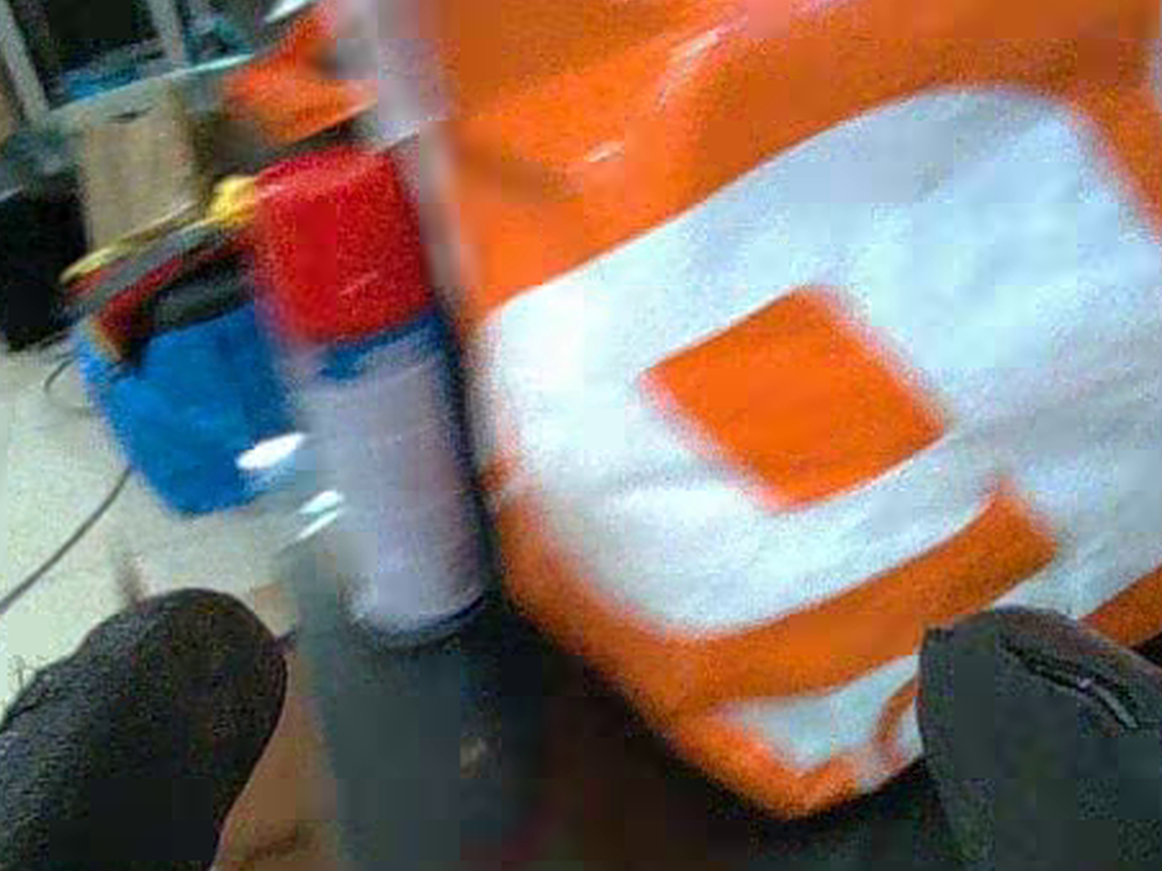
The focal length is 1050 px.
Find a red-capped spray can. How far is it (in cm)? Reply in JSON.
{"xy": [343, 278], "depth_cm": 33.0}
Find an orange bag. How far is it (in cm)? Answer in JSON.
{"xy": [898, 278], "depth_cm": 23.7}
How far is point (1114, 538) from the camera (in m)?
0.292
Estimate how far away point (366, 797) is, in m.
0.373
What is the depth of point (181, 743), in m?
0.081
